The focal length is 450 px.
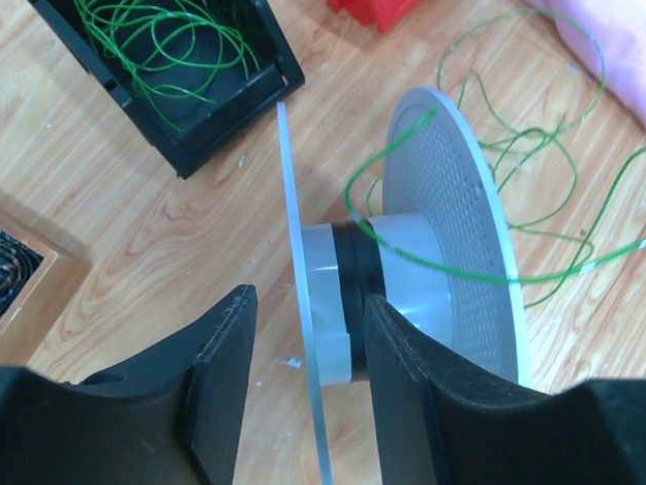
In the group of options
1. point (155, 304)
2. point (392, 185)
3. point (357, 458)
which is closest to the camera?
point (392, 185)

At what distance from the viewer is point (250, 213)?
34.4 cm

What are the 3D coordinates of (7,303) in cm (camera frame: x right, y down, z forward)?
(-20.4, 3.9, 28.0)

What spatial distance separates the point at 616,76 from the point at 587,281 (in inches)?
6.52

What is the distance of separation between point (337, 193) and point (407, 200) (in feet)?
0.423

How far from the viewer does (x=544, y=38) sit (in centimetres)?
38.5

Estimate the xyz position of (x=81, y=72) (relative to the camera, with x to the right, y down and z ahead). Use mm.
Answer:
(-205, -144, 371)

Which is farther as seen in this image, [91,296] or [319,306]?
[91,296]

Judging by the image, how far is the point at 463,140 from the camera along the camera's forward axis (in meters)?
0.157

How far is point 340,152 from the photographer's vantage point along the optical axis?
357 millimetres

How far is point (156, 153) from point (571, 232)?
0.330 meters

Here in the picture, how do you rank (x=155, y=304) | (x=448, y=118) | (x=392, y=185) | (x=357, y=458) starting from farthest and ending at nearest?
(x=155, y=304) → (x=357, y=458) → (x=392, y=185) → (x=448, y=118)

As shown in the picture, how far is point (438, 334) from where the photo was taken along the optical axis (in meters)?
0.182

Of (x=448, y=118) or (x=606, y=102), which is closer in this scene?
(x=448, y=118)

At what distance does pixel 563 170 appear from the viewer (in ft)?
1.172

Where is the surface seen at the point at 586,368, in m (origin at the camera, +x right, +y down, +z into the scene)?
(0.189, 0.090, 0.321)

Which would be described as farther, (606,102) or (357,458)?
(606,102)

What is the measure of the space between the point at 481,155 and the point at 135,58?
32.7 centimetres

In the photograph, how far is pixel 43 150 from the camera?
1.159 ft

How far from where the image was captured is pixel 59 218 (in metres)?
0.340

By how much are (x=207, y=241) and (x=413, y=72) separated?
22.0 cm

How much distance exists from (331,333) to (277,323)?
0.481 feet

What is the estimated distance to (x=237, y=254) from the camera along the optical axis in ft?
1.103
